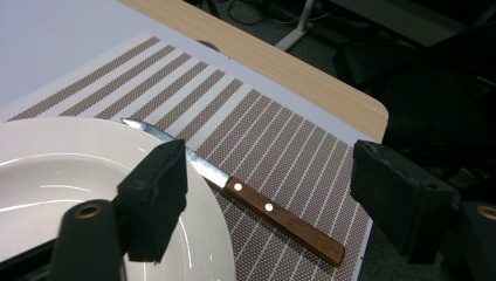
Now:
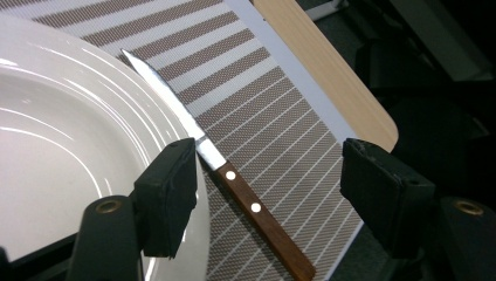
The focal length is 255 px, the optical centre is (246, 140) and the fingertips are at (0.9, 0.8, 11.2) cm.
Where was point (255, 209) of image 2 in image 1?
[269, 209]
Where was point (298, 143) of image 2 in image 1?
[290, 146]
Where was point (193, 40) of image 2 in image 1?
[176, 93]
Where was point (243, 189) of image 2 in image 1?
[253, 194]
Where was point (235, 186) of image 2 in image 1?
[245, 195]
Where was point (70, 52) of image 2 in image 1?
[81, 128]
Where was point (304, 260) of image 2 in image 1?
[330, 241]
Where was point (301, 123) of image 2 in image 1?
[288, 127]
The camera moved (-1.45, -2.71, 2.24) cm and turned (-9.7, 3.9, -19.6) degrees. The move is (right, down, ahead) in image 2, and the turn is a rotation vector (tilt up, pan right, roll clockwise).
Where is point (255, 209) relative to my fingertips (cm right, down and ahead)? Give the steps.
Same point in image 1: (269, 209)
Lens distortion: small
With the camera's turn undone = (269, 209) rotated by (9.7, -3.9, 19.6) degrees = (235, 166)
Parallax in y = 166 - 209 = -43 px
Pixels from centre = 166 - 140 = 26 px
Depth = (focal length * move down - pixels from centre * move ahead) / parallax = (255 * (-2.71) - 26 * 2.24) / (-43) = (-691.05 - 58.24) / (-43) = -749.29 / (-43) = 17.4 cm
Right of the camera = (x - centre x) * depth / focal length = (255 - 246) * 17.4 / 255 = 0.6 cm
Down from the camera = (y - centre y) * depth / focal length = (209 - 140) * 17.4 / 255 = 4.7 cm
From the fingertips = (right, down, depth) - fingertips = (0.6, 4.7, 17.4) - (0.9, 0.8, 11.2) = (-0.3, 3.9, 6.2) cm
Between the fingers? no
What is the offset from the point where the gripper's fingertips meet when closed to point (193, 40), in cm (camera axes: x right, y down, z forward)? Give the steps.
Same point in image 1: (176, 93)
Lens distortion: small
With the camera's turn undone = (176, 93) rotated by (9.7, -3.9, 19.6) degrees = (182, 20)
Parallax in y = 20 - 40 = -20 px
Pixels from centre = 20 - 140 = -120 px
Depth = (focal length * move down - pixels from centre * move ahead) / parallax = (255 * (-2.71) - (-120) * 2.24) / (-20) = (-691.05 - (-268.8)) / (-20) = -422.25 / (-20) = 21.1 cm
Right of the camera = (x - centre x) * depth / focal length = (193 - 246) * 21.1 / 255 = -4.4 cm
Down from the camera = (y - centre y) * depth / focal length = (40 - 140) * 21.1 / 255 = -8.3 cm
From the fingertips = (right, down, depth) - fingertips = (-4.4, -8.3, 21.1) - (0.9, 0.8, 11.2) = (-5.3, -9.1, 9.9) cm
Between the fingers? no
